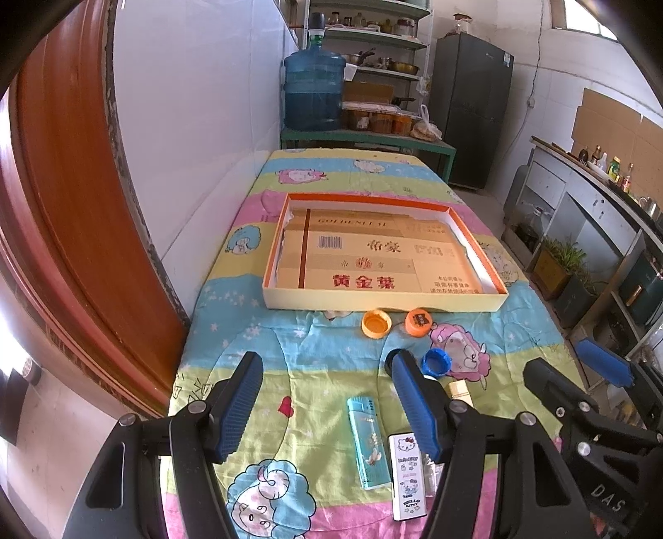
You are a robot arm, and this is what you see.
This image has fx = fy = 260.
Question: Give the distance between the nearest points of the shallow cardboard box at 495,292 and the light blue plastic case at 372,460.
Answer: about 9.9 centimeters

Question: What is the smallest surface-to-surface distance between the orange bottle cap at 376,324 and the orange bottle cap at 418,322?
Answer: about 1.7 centimeters

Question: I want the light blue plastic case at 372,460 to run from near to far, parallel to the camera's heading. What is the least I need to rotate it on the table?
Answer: about 11°

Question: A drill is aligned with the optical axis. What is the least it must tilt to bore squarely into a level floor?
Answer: about 49°

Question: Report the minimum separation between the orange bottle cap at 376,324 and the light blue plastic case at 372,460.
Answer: about 6.6 centimeters

